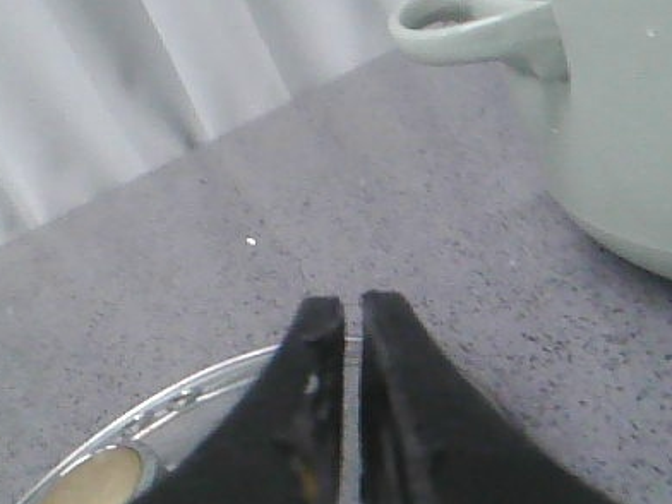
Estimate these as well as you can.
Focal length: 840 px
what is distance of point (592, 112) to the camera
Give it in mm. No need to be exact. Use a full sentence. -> The depth of point (592, 112) is 255 mm.
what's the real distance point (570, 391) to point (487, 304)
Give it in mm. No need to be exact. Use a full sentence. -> Point (487, 304) lies at a distance from point (570, 391) of about 66 mm.
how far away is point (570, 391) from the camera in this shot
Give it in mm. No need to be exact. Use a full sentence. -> The depth of point (570, 391) is 296 mm.
